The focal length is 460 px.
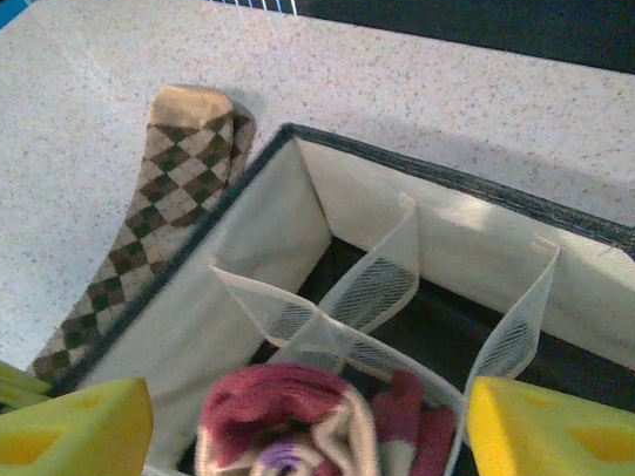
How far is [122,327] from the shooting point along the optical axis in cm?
18.2

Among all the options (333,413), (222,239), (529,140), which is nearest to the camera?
(333,413)

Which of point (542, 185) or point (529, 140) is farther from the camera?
point (529, 140)

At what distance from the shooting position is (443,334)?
0.26 metres

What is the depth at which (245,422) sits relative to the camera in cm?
16.1

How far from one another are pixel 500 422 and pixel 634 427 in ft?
0.06

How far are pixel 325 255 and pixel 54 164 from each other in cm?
27.2

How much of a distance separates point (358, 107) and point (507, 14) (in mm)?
128

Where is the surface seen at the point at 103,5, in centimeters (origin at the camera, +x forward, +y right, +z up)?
(53.1, -25.5, 27.8)

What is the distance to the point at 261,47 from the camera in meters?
0.43

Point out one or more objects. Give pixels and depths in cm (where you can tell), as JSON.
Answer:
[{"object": "tabletop", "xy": [66, 86], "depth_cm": 45.8}, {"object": "argyle sock", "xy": [148, 226], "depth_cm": 32.7}, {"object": "thin mesh dividers", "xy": [377, 279]}]

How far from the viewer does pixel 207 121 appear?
14.33 inches

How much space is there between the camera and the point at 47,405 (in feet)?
0.25

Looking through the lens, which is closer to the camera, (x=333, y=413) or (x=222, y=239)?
(x=333, y=413)

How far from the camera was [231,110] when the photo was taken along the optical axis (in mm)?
356

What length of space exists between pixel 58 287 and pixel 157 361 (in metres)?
0.17

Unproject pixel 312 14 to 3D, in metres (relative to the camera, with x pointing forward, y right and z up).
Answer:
(0.436, -0.005, 0.215)

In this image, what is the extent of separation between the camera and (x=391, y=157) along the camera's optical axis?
0.668ft
